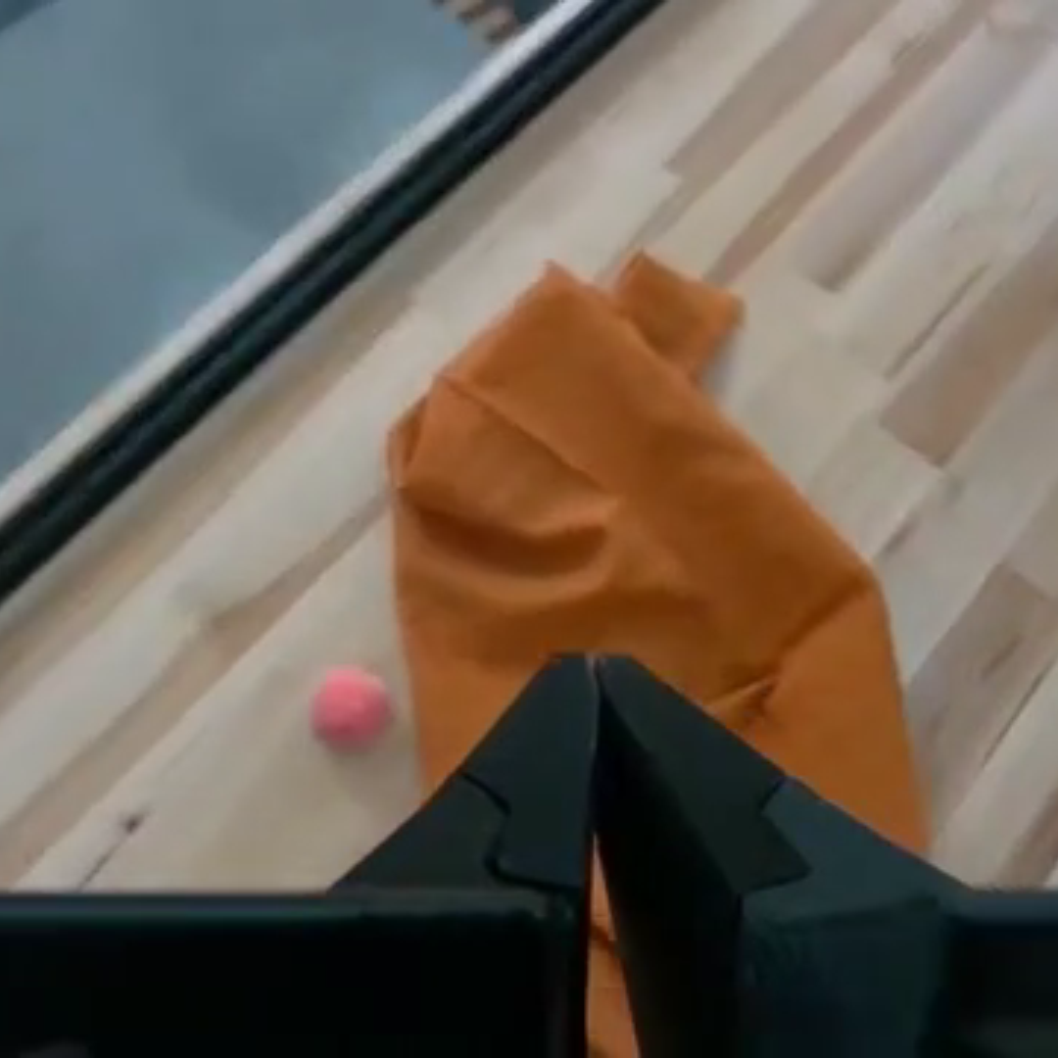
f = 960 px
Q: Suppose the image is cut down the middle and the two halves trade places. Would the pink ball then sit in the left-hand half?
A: No.
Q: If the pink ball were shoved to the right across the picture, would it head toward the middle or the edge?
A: The middle.
